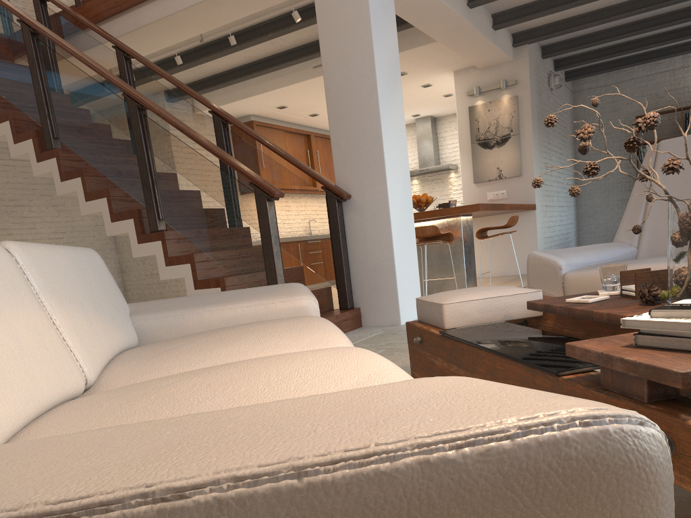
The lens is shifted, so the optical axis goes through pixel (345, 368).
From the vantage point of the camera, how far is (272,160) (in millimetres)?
4799

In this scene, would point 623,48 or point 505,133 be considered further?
point 623,48

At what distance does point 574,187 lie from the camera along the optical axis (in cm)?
153

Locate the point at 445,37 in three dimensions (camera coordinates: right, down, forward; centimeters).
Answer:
(109, -359, 638)

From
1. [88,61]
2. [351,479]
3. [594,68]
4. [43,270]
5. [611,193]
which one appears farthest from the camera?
[611,193]

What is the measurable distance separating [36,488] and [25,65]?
550 cm

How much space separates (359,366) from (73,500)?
2.38 ft

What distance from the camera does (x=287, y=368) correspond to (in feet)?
3.55

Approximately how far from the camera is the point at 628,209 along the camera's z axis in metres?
3.10

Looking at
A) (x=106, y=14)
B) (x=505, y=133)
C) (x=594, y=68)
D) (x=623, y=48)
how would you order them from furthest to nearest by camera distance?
1. (x=594, y=68)
2. (x=623, y=48)
3. (x=505, y=133)
4. (x=106, y=14)

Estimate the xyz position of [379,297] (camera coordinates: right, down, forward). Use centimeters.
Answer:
(27, -56, 467)

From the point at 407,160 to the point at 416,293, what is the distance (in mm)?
1065

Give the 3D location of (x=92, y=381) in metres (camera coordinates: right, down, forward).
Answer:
(-0.62, 0.03, 1.45)

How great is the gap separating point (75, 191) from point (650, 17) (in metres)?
7.27

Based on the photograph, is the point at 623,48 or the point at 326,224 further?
the point at 623,48

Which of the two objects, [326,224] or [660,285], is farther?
[326,224]

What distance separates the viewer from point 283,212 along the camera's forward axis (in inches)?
191

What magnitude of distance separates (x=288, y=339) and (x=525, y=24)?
7.32 metres

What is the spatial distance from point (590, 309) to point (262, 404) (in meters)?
1.35

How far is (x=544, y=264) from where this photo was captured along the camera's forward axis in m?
2.77

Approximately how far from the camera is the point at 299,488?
34 cm

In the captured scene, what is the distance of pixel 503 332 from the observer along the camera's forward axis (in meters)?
1.92

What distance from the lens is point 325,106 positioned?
29.9 ft
